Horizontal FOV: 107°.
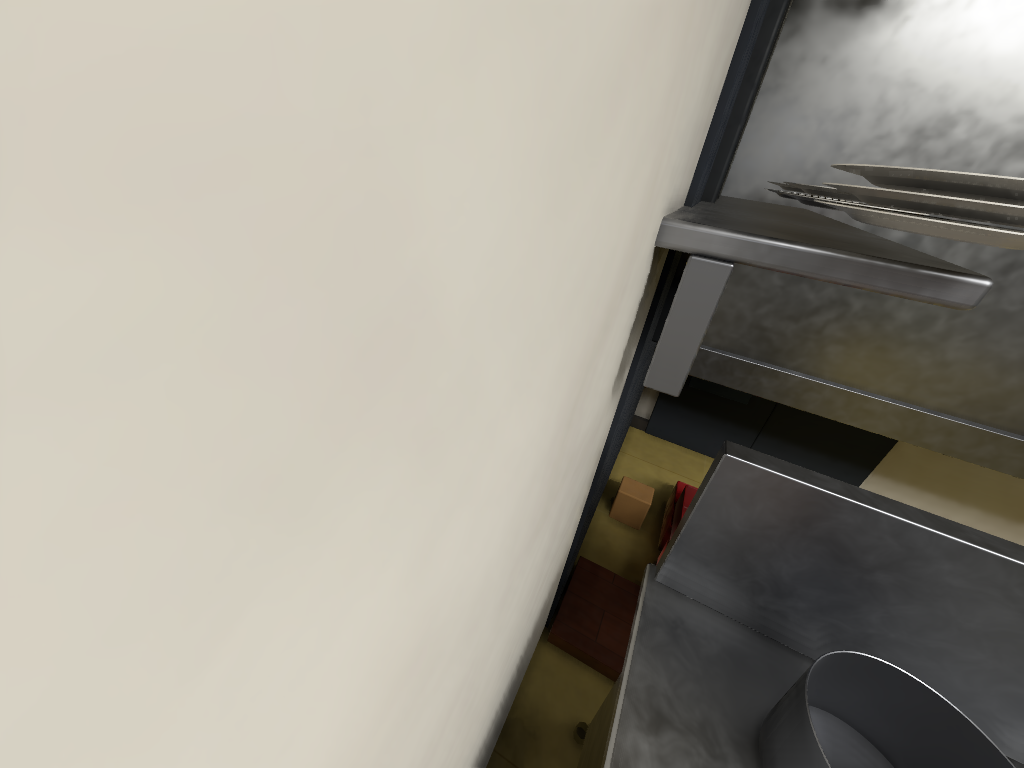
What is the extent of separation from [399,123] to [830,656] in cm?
92.7

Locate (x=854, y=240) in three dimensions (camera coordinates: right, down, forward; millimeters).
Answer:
(525, -220, 580)

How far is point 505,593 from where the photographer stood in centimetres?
40.6

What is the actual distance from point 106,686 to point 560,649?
184.3 cm

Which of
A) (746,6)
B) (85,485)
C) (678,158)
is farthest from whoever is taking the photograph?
(746,6)

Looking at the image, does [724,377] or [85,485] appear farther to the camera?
[724,377]

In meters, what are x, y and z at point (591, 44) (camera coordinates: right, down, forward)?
(0.031, -0.132, 0.147)

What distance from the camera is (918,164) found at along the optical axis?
4.058 feet

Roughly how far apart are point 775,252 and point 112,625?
61.9 cm

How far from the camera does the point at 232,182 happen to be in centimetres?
5.6

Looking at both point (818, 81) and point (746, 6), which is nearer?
point (746, 6)

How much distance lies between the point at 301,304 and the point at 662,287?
2.884 feet

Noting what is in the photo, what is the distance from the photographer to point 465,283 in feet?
0.405

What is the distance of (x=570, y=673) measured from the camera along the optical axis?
1492mm

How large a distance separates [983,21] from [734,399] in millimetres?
1804

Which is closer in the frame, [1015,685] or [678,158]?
[678,158]

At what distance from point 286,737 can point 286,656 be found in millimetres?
39

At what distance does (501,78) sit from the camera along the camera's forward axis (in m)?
0.104

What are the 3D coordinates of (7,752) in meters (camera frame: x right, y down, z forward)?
(-0.073, 0.053, 0.055)

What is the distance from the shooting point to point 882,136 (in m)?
1.246

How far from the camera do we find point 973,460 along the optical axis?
1.466 metres

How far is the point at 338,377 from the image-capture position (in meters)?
0.088

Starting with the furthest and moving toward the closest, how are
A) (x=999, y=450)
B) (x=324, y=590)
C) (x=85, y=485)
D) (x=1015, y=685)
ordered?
(x=999, y=450) > (x=1015, y=685) > (x=324, y=590) > (x=85, y=485)
